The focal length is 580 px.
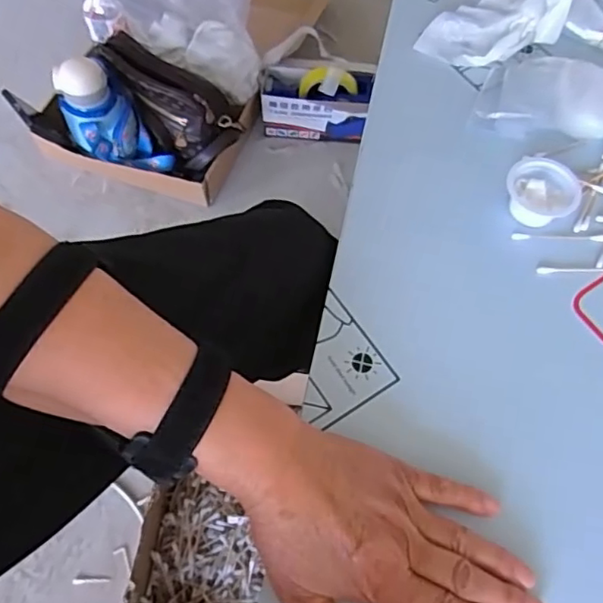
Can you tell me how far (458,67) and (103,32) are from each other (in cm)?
74.0

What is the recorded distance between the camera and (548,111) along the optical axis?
0.46 metres

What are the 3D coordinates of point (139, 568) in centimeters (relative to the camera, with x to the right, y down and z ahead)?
(-16.6, 27.4, 62.3)

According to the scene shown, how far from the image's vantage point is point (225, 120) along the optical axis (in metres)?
0.93

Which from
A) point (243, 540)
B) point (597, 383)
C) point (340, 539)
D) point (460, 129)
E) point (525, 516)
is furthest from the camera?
point (243, 540)

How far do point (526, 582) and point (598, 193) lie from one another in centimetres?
29.1

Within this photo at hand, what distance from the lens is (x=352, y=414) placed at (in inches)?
14.89

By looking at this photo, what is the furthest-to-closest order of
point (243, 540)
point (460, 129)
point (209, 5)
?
point (209, 5) > point (243, 540) > point (460, 129)

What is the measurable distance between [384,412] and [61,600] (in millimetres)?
582

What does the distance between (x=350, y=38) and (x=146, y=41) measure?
0.44 m

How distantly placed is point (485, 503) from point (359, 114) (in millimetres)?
793

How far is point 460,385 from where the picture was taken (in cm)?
38.7

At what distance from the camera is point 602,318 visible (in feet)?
1.34

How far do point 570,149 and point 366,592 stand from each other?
374mm

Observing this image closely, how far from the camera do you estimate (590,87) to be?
1.528 feet

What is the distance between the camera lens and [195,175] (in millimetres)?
965

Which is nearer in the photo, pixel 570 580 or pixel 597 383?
pixel 570 580

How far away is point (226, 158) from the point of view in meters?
1.07

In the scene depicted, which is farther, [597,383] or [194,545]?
[194,545]

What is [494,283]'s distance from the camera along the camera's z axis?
0.42 m

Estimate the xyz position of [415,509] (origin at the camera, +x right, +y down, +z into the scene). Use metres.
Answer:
(0.065, 0.118, 0.333)

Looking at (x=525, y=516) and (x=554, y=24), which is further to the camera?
(x=554, y=24)

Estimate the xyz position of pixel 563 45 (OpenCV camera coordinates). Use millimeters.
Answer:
(248, -241, 528)
